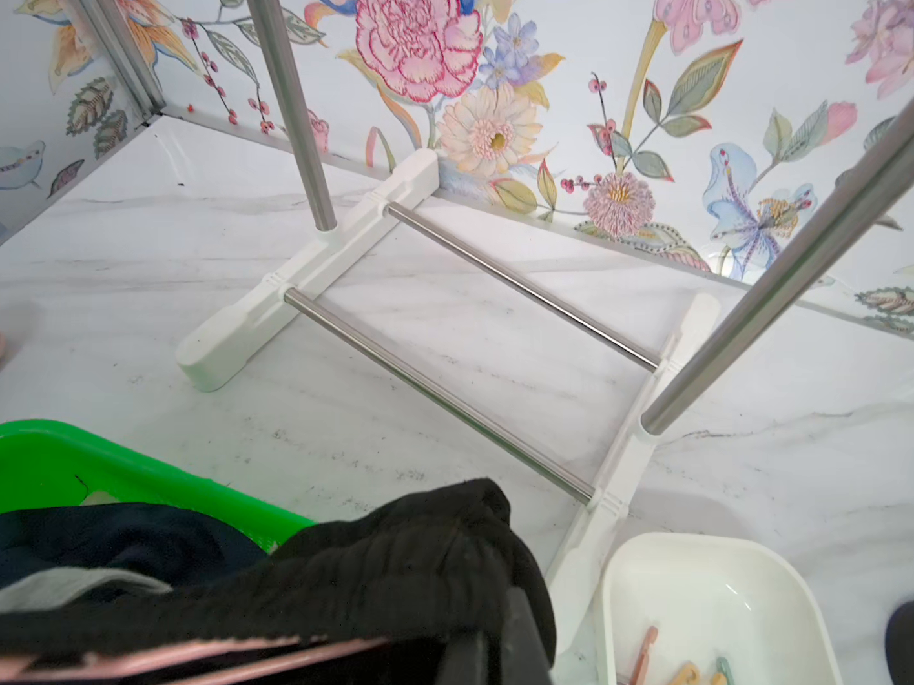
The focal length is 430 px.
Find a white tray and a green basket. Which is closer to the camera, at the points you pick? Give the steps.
White tray: at (727, 601), depth ~ 36.9 cm
Green basket: at (29, 463), depth ~ 31.4 cm
Compare the depths: 31.4 < 36.9
Answer: green basket
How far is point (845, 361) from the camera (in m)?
0.520
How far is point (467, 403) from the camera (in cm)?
44.7
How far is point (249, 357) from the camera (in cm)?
44.0
